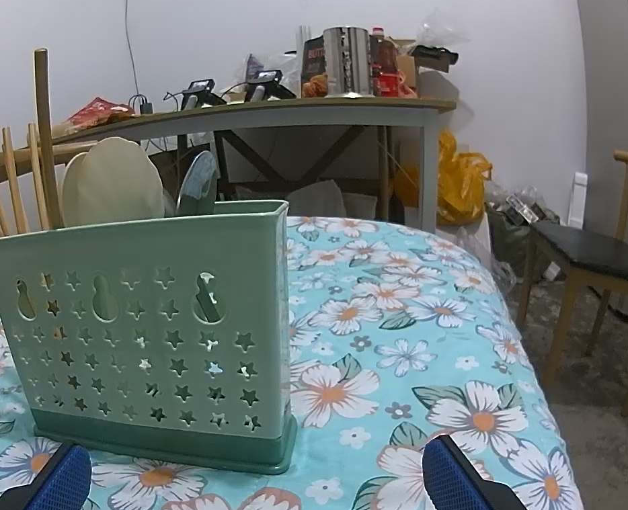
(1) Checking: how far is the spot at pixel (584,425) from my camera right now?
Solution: 86.5 cm
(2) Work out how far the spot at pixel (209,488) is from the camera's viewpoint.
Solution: 18.3 cm
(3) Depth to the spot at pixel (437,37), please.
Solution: 157.3 cm
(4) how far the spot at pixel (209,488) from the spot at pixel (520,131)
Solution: 213.5 cm
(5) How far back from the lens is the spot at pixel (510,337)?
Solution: 33.7 cm
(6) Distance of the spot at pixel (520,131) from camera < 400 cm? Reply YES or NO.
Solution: YES
